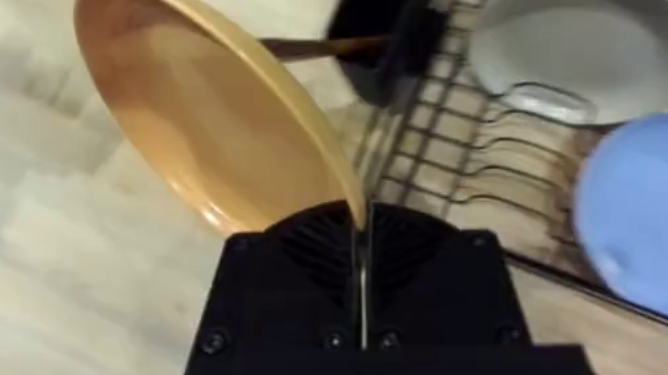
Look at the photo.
3D dist the spot at pixel column 324, row 9 to the spot at pixel column 627, row 170: 0.337 m
camera-to-spot at pixel column 627, row 170 distance: 0.425 m
distance from camera to the spot at pixel column 49, row 261: 0.505 m
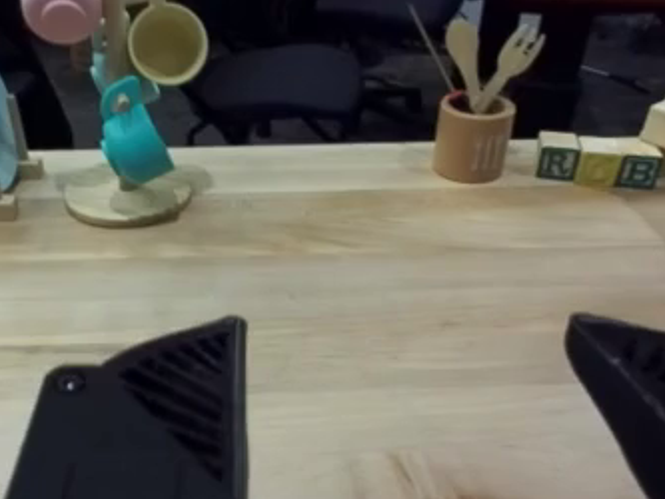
3D dist the spot at pixel column 636, row 266 to the spot at pixel column 386, row 74: 2.707 m
camera-to-spot at pixel column 386, row 74 distance: 3.140 m
distance from camera to the spot at pixel column 434, row 206: 0.596 m
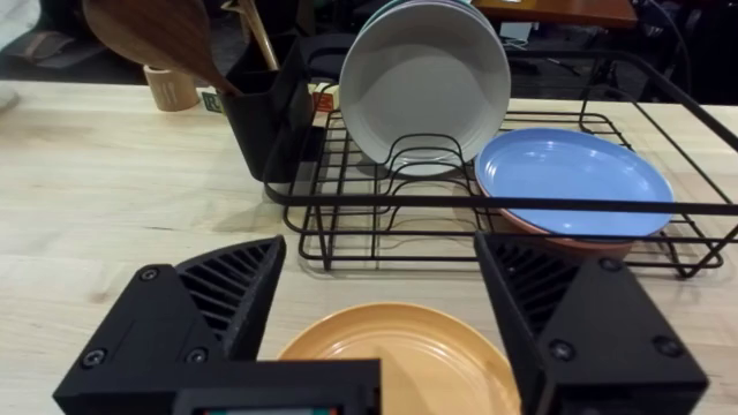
3D dist the spot at pixel column 543, row 68 to the spot at pixel column 191, row 37: 3.159 m
camera-to-spot at pixel column 310, row 339 distance: 0.301 m
distance from camera to the spot at pixel column 69, row 249: 0.394 m
